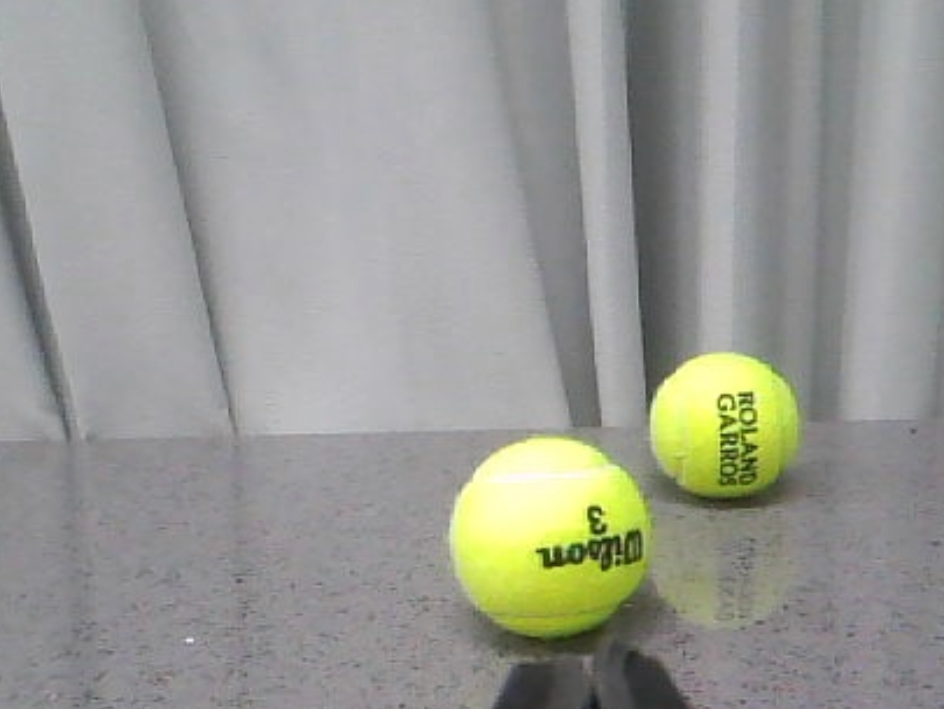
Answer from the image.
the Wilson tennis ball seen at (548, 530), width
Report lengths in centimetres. 6.6 centimetres
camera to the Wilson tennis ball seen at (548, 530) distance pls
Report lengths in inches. 14.3 inches
